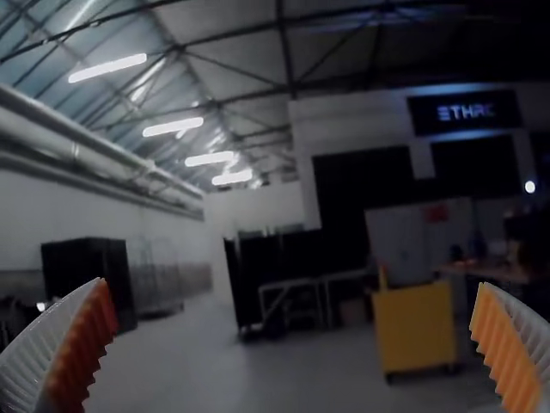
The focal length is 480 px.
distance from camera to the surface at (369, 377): 160.7 inches
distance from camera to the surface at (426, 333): 147.5 inches
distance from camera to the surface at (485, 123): 234.0 inches
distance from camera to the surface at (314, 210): 259.6 inches
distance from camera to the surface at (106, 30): 166.8 inches
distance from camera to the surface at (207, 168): 334.6 inches
